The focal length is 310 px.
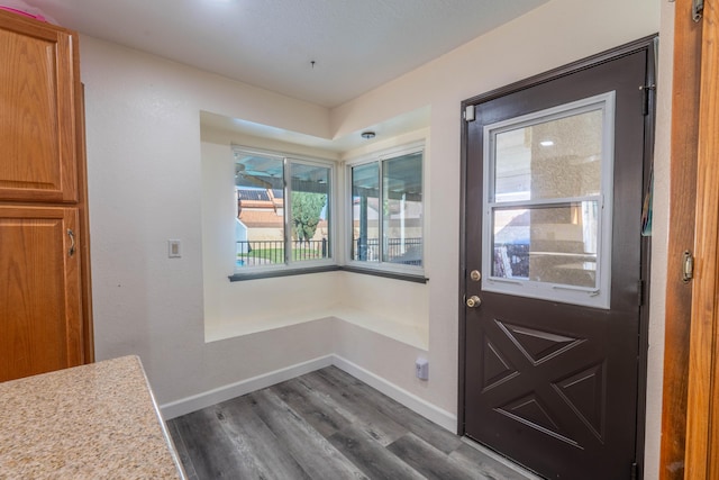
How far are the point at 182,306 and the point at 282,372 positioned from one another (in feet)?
3.41

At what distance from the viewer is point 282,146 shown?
3.16 metres

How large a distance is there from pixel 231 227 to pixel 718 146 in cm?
294

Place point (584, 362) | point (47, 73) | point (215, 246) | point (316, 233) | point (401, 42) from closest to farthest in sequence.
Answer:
1. point (47, 73)
2. point (584, 362)
3. point (401, 42)
4. point (215, 246)
5. point (316, 233)

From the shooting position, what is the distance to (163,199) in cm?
214

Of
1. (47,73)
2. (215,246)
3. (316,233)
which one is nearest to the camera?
(47,73)

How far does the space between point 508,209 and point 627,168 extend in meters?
0.54

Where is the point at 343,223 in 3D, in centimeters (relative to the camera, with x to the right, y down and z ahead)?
(-19, -19, 360)

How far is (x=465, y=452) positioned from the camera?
1.87 metres

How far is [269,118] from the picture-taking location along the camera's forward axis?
2.61 m

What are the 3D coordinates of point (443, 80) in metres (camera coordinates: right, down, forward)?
(0.55, -1.05, 2.06)

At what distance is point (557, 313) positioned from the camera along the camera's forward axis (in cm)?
158

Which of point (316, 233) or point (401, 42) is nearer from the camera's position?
point (401, 42)

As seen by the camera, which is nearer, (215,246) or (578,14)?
(578,14)

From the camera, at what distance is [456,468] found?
1.74 metres

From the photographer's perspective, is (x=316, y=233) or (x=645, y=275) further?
(x=316, y=233)

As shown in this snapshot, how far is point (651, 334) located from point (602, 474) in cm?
100

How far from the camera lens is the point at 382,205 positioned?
10.5ft

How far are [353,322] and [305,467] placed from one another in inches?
51.1

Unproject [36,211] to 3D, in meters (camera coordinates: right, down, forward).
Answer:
(-1.30, -0.11, 1.26)

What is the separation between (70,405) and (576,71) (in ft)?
7.24

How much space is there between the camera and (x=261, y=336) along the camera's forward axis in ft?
8.64

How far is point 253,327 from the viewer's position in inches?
108
